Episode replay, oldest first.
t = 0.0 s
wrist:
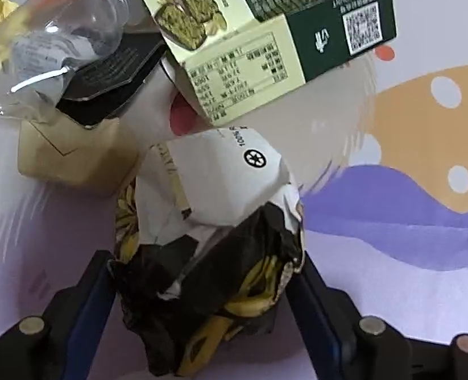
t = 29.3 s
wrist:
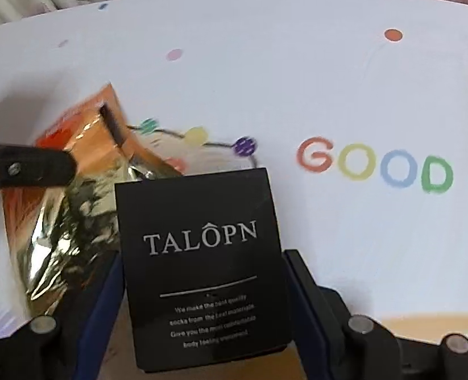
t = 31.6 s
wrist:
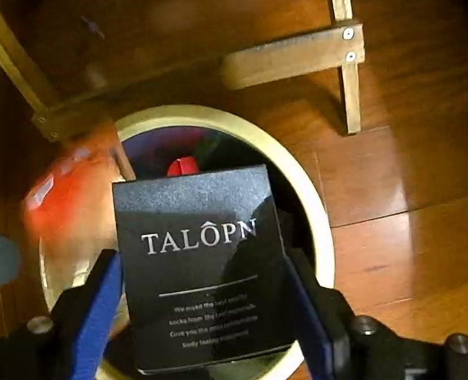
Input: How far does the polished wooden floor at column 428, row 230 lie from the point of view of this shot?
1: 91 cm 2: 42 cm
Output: 2
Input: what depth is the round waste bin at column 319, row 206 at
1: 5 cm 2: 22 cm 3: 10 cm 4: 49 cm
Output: 2
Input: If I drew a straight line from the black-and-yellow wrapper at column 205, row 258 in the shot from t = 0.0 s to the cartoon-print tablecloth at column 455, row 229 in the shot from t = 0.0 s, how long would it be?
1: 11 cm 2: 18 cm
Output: 1
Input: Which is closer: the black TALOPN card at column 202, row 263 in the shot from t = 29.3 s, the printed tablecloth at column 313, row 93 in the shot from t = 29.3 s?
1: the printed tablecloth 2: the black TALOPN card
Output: 2
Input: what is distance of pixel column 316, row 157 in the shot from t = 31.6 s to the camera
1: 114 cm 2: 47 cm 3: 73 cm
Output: 2
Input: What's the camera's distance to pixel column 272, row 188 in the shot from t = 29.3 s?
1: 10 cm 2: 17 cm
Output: 2
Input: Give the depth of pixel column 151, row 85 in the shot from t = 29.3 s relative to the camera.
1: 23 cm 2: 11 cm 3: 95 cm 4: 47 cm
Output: 1
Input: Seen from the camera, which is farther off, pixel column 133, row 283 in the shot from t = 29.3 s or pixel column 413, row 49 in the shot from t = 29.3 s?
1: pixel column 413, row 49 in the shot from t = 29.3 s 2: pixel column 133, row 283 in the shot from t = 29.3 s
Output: 1
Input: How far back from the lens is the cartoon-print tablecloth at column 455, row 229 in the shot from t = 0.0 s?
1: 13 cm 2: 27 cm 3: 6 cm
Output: 1
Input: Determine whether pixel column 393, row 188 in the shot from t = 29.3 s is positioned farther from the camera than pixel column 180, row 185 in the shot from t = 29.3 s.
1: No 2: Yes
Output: 2
